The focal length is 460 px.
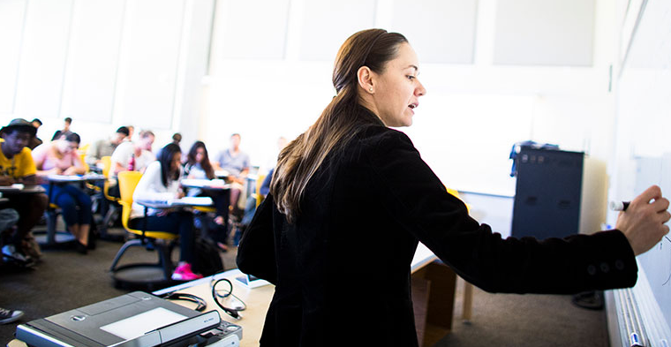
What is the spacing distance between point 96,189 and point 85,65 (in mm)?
3784

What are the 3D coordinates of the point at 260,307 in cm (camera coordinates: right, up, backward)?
(-25, -45, -156)

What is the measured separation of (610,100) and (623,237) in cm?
536

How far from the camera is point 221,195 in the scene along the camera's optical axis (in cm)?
534

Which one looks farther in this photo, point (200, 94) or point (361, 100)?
point (200, 94)

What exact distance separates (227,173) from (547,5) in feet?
15.6

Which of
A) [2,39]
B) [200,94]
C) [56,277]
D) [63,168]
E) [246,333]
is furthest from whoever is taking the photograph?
[2,39]

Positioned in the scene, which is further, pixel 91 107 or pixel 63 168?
pixel 91 107

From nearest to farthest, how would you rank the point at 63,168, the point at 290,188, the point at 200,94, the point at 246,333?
the point at 290,188 → the point at 246,333 → the point at 63,168 → the point at 200,94

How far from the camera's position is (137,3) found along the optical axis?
8.69 meters

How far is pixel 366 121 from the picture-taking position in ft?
2.73

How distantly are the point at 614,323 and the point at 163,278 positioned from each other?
126 inches

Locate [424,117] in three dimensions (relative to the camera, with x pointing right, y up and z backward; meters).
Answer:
(1.21, 0.76, -6.25)

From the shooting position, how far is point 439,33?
6240 mm

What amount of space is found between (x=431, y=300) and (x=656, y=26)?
2491 mm

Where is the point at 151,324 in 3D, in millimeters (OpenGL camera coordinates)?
(-439, -360, -1129)

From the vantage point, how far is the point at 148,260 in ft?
15.3

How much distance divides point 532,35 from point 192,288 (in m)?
5.49

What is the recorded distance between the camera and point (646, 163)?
137 cm

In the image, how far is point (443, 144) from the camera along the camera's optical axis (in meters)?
6.13

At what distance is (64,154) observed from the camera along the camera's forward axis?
5105mm

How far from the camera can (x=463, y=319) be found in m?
3.64

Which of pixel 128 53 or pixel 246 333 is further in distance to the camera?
pixel 128 53
